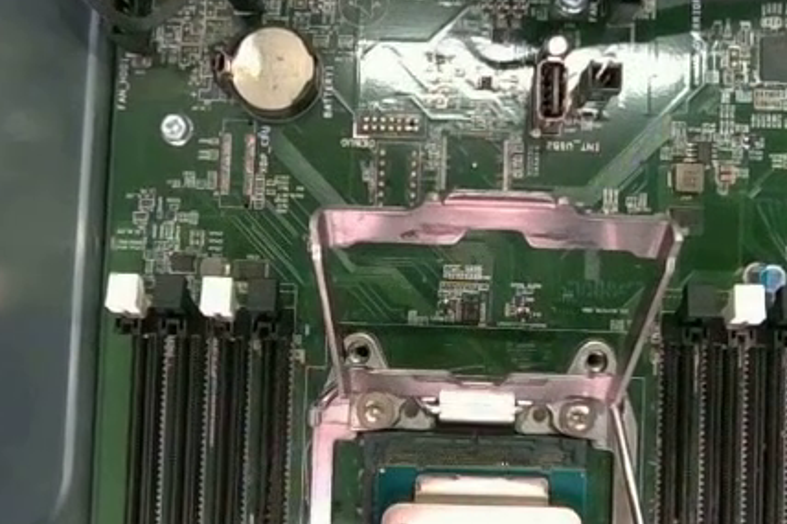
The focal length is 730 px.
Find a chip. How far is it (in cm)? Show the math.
Pixel: (782, 52)
Edge pixels: (783, 35), (783, 83)
Span in pixels = 83 − 35 = 48 px
True span ≈ 1.2 cm
Distance = focal length × true span / span in pixels = 730 × 1.2 / 48 = 18.2 cm
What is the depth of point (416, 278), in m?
0.17
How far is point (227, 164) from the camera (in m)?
0.17
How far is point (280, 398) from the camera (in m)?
0.17
